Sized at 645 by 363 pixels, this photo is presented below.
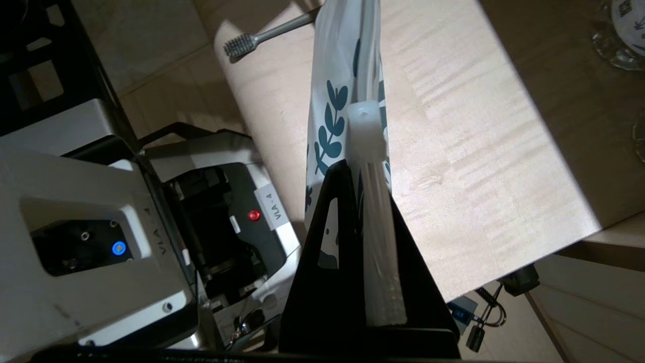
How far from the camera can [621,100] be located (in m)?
0.244

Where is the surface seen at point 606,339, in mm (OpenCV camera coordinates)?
(610, 341, 695)

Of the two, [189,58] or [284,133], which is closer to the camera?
[284,133]

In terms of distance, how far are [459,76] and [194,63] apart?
3.322 feet

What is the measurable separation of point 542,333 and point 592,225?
2.990 ft

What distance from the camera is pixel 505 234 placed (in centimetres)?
23.8

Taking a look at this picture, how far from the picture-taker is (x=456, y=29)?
0.831ft

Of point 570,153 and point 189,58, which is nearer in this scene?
point 570,153

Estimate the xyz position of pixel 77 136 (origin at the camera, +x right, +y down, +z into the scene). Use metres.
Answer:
(-0.299, -0.054, 0.392)

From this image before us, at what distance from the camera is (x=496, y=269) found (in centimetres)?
23.6

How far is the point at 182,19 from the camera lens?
107.4cm

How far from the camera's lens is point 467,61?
0.823ft

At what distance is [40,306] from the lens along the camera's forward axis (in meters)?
0.198

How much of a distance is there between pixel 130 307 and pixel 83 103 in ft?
0.884

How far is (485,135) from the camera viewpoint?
0.804 ft

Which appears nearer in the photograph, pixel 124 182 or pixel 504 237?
pixel 504 237

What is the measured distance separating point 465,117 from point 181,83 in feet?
3.372
